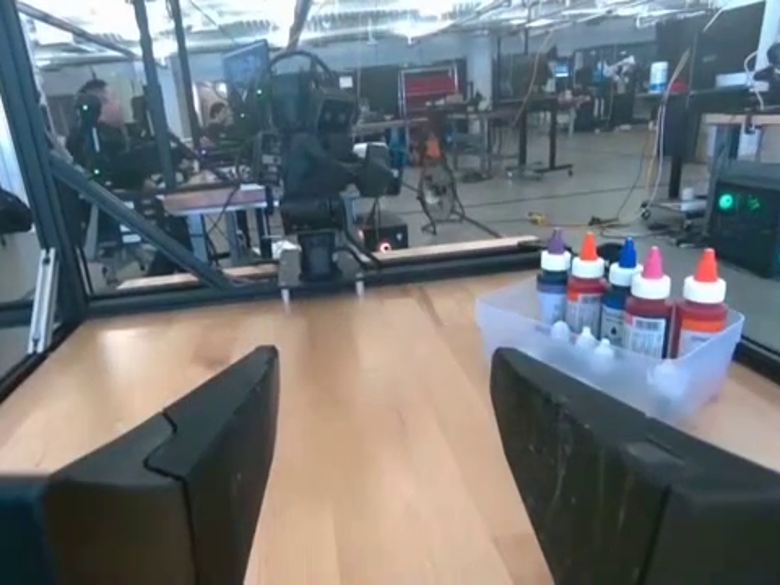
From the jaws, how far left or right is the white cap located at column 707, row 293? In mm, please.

right: 285 millimeters

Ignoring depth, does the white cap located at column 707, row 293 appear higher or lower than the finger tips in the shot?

higher

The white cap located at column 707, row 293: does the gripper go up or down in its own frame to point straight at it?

down

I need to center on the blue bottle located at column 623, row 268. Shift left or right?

right

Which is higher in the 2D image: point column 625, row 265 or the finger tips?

point column 625, row 265

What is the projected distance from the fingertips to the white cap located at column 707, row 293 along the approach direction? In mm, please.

286 millimeters

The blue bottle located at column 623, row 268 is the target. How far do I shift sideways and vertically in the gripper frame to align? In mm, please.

right: 237 millimeters, down: 82 millimeters

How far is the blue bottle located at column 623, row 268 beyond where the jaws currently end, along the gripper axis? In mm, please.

326 millimeters

